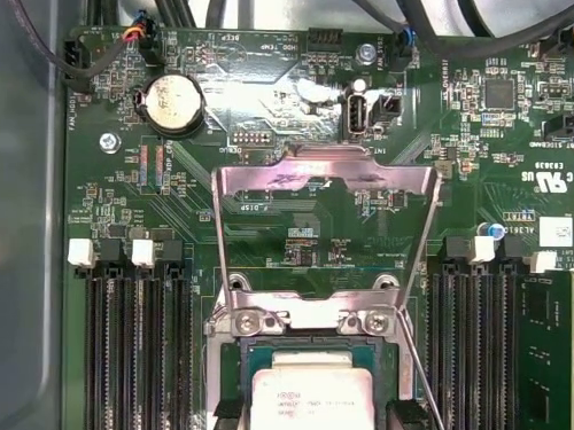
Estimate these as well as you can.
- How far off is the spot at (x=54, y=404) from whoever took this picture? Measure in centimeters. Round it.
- That's 16 centimeters.
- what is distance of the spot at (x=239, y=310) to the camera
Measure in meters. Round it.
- 0.16 meters or so.
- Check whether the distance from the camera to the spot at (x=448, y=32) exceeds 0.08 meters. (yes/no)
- Yes
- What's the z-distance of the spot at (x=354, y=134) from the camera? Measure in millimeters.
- Roughly 165 millimeters.
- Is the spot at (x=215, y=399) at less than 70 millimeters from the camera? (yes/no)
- No
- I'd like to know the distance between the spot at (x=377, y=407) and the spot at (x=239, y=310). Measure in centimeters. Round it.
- Roughly 6 centimeters in a straight line.
